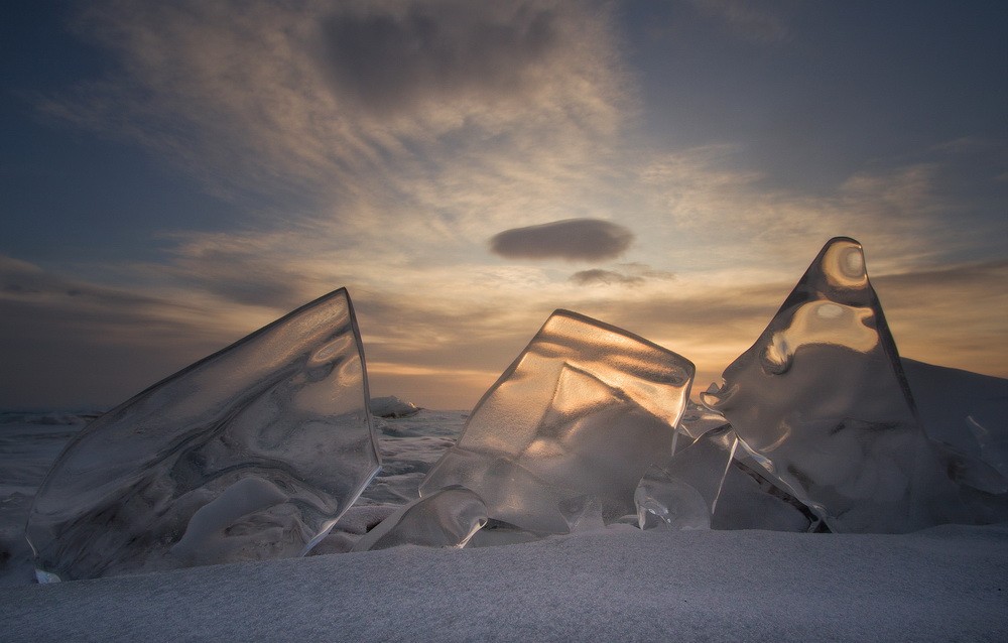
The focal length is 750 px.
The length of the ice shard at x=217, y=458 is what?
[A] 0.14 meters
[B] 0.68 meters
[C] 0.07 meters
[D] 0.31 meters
[B] 0.68 meters
